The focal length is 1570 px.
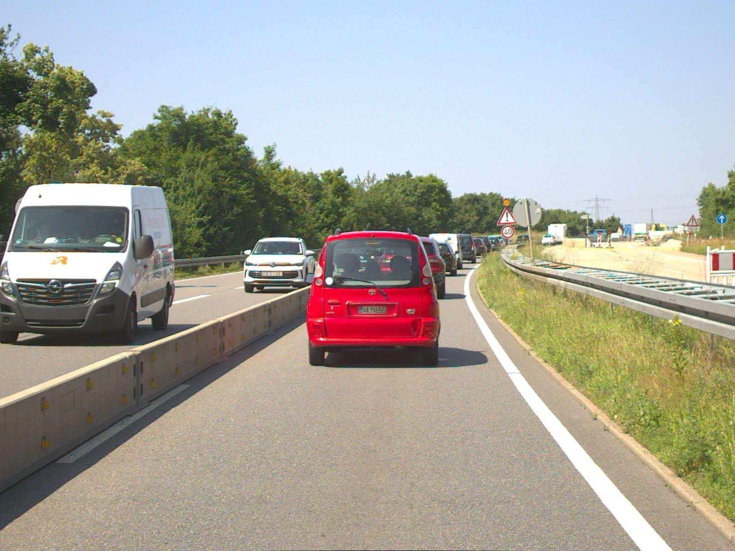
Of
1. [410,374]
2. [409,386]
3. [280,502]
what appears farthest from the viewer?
[410,374]

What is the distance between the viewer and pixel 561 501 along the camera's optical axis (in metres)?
9.34

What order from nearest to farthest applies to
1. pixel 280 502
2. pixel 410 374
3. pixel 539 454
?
1. pixel 280 502
2. pixel 539 454
3. pixel 410 374

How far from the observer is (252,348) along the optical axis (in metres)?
22.1

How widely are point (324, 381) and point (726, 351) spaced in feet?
14.6

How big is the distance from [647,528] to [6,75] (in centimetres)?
4373

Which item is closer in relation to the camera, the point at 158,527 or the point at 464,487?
the point at 158,527

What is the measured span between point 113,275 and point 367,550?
16.7 metres

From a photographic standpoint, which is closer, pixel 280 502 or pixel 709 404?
pixel 280 502

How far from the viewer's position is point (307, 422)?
13289 mm

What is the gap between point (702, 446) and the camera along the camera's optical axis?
9931 millimetres

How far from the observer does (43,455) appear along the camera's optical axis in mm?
10103

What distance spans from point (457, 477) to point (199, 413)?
4.20 metres

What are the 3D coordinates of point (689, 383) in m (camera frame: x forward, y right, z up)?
(13.17, 2.70, -0.90)

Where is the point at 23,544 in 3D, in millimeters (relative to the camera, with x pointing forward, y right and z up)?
(8003, -1747, -1355)

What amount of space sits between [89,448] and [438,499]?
3252mm

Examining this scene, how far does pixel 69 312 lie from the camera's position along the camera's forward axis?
23786 millimetres

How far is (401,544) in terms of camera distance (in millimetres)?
8016

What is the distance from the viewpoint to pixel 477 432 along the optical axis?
12712 millimetres

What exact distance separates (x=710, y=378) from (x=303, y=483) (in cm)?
435

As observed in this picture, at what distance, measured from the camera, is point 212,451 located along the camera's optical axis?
451 inches

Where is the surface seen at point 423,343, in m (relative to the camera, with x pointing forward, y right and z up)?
(18.65, 0.66, -0.81)

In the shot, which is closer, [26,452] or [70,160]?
[26,452]
